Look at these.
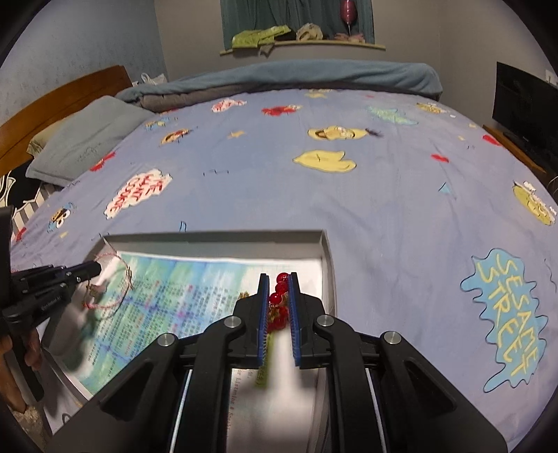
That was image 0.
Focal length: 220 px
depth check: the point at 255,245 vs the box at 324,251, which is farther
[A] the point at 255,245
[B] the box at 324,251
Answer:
A
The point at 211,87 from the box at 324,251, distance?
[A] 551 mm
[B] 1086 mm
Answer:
B
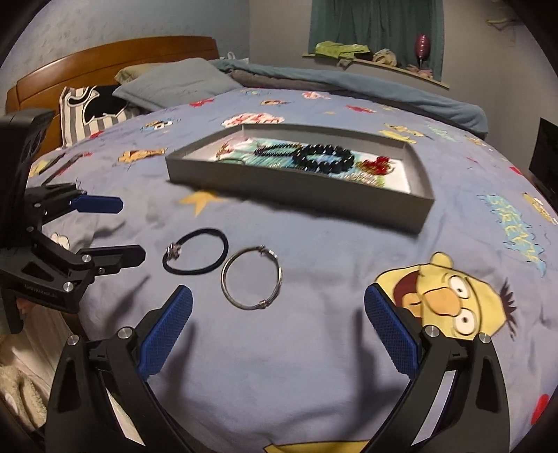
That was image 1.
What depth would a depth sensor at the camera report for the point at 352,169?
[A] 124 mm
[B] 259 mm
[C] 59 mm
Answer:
B
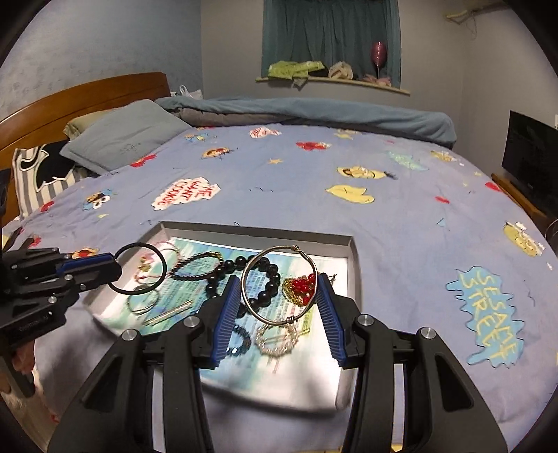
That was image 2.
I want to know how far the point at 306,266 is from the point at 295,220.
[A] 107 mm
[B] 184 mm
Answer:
A
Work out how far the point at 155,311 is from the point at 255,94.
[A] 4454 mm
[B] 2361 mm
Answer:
B
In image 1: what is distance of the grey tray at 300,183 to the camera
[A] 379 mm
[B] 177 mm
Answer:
B
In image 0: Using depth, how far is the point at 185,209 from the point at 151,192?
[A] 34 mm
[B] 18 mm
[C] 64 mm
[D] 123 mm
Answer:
D
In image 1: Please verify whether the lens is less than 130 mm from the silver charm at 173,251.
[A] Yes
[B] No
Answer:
B
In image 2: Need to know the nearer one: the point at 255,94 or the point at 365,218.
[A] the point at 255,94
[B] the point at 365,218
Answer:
B
